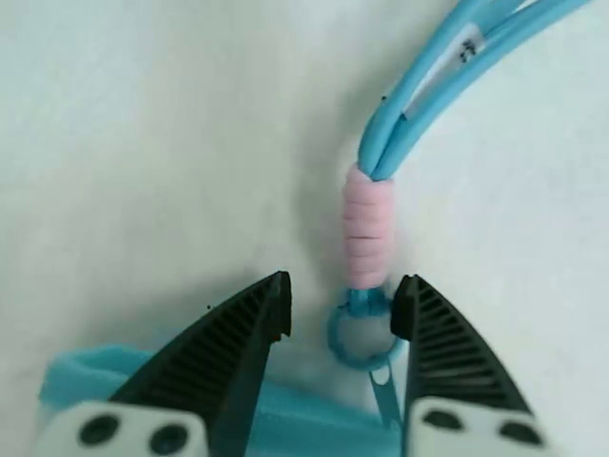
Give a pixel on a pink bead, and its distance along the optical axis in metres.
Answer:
(368, 229), 0.132 metres

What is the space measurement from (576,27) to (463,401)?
143 mm

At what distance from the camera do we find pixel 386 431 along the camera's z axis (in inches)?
5.24

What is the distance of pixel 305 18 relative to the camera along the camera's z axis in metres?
0.153

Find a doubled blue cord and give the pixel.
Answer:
[447,77]

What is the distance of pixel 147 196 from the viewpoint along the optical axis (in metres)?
0.149

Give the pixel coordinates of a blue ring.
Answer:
[361,333]

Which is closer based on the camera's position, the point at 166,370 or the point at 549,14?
the point at 166,370

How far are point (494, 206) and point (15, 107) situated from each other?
0.173m

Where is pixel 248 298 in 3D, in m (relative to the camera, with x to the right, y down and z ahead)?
(-0.018, 0.020, 0.120)

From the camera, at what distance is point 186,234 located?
0.486 ft

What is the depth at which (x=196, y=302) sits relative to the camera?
148 millimetres

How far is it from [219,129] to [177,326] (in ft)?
0.228

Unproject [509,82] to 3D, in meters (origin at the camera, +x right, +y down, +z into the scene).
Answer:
(0.070, -0.052, 0.153)

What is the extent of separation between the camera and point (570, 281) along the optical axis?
147mm

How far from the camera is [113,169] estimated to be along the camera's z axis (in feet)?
0.493

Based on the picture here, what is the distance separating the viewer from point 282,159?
0.492ft

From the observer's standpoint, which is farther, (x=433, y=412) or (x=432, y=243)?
(x=432, y=243)

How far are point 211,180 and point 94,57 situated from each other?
0.207ft

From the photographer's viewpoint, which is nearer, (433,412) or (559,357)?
(433,412)
